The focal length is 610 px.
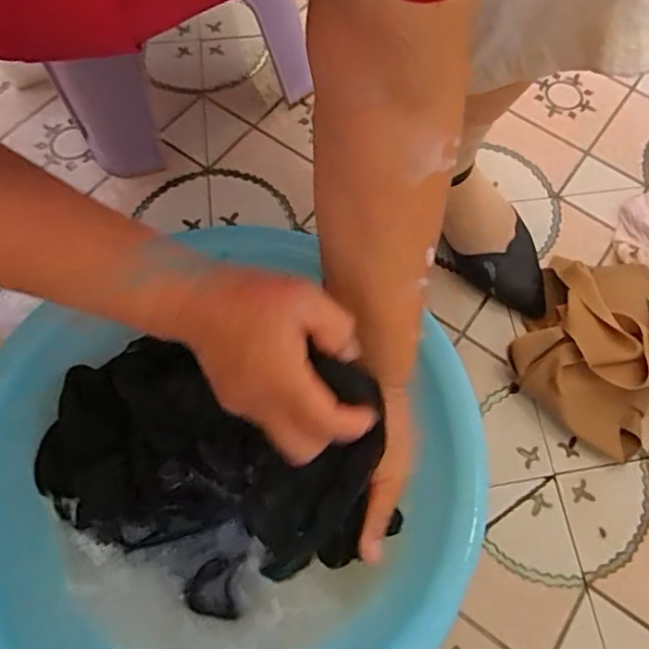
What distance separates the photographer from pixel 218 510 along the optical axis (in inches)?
20.13

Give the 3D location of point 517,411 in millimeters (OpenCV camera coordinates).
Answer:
(190, 83, 588)

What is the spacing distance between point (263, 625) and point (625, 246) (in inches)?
20.01

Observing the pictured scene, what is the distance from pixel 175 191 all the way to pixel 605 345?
476mm

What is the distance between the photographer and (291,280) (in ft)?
1.163

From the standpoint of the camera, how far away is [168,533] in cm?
51.7

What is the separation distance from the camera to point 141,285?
35.4cm

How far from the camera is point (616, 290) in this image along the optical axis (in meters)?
0.612

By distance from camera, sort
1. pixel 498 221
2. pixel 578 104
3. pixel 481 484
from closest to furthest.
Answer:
pixel 481 484 < pixel 498 221 < pixel 578 104

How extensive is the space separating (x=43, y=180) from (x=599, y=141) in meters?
0.619

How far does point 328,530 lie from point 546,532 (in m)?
0.242

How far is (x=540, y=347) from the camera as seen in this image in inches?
22.31

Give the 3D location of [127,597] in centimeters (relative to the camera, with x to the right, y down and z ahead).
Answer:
(-14.6, 20.5, 49.9)

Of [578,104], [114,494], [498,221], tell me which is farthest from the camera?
[578,104]

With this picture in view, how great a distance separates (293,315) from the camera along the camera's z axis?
352 millimetres

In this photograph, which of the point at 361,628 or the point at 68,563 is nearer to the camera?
the point at 361,628

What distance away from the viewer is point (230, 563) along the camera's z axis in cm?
50.6

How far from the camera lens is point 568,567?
528 millimetres

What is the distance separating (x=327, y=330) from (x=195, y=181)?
1.320 feet

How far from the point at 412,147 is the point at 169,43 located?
562 millimetres

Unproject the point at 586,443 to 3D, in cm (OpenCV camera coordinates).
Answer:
(24.7, 11.0, 56.1)

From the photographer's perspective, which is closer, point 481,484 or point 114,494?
point 481,484
